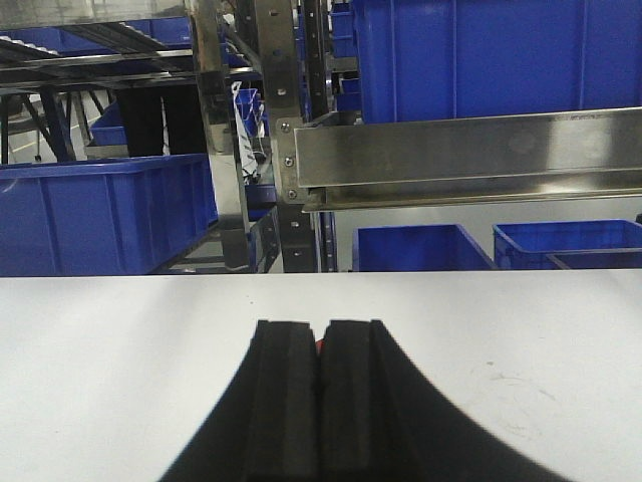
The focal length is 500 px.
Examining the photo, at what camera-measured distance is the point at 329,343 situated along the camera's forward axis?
0.10m

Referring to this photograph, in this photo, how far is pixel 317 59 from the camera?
1311mm

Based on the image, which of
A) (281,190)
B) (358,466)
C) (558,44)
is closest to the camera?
(358,466)

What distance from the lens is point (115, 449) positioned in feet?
1.23

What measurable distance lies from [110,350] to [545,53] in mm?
556

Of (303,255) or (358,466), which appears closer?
(358,466)

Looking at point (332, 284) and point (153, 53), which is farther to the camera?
point (153, 53)

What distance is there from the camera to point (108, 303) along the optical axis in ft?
1.93

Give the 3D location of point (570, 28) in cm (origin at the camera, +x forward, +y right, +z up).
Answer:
(54.4, 27.3, 21.6)

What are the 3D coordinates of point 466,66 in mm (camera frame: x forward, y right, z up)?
(560, 166, 179)

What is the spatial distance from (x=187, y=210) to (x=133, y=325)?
43.2cm

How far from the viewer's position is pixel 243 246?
29.58 inches

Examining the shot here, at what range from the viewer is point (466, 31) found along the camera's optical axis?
1.808ft

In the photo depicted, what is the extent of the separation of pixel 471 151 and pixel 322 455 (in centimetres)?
53.7

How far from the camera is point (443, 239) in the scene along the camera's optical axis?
1.45m

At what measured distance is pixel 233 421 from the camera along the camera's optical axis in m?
0.08

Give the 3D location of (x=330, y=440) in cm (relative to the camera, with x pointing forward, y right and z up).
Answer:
(7.9, 0.2, -3.4)

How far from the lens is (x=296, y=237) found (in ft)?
2.54

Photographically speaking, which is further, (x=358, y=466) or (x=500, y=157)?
(x=500, y=157)

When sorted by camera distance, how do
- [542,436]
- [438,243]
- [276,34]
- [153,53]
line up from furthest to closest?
1. [438,243]
2. [153,53]
3. [276,34]
4. [542,436]

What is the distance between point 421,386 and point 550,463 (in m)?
0.32

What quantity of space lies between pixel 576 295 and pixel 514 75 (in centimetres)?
25.0

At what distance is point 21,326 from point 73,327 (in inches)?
2.45
